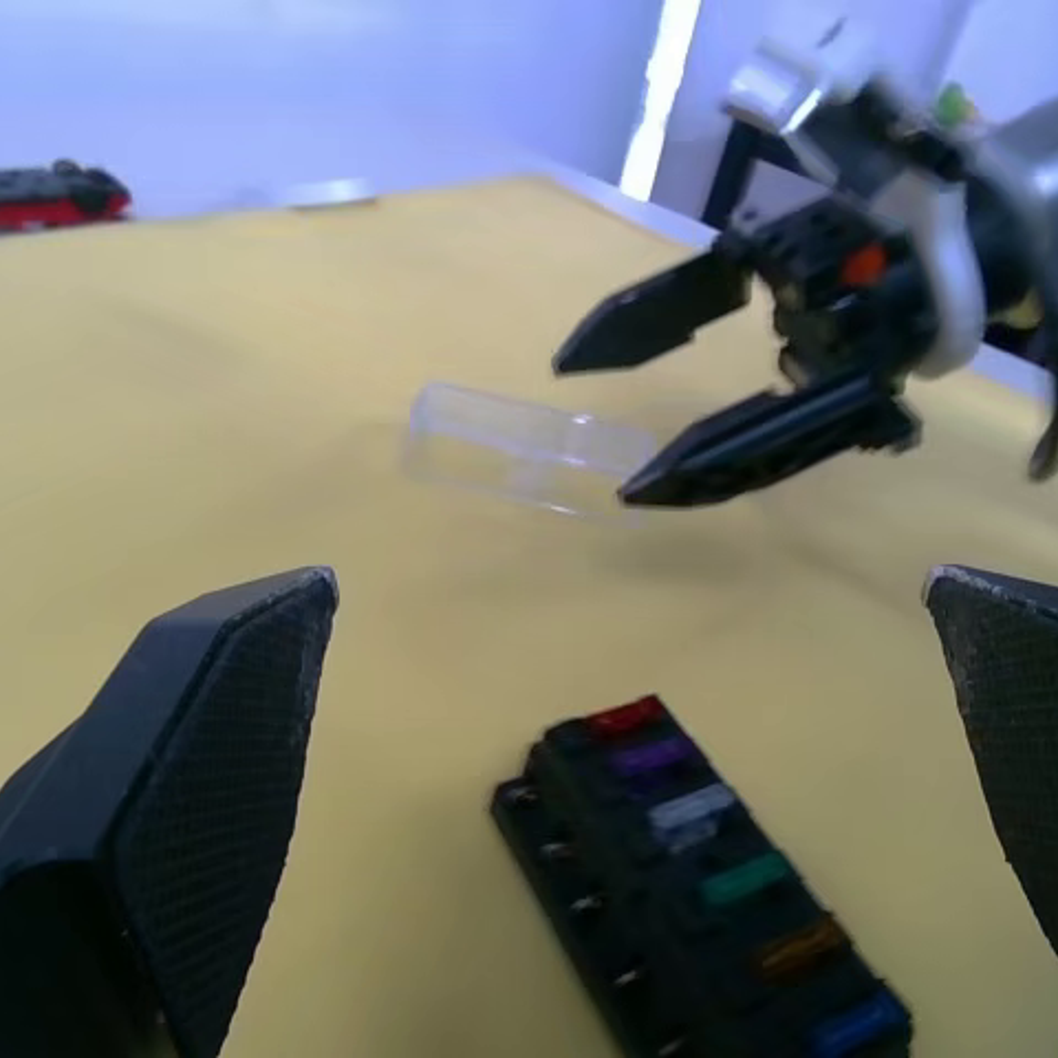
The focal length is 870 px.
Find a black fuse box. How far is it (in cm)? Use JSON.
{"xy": [695, 935], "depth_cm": 17.0}
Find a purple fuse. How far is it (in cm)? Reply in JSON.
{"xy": [646, 759], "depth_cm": 20.2}
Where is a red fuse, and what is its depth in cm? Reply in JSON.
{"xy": [618, 721], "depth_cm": 21.1}
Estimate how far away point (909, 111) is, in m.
0.266
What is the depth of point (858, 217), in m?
0.266
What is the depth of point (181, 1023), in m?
0.063
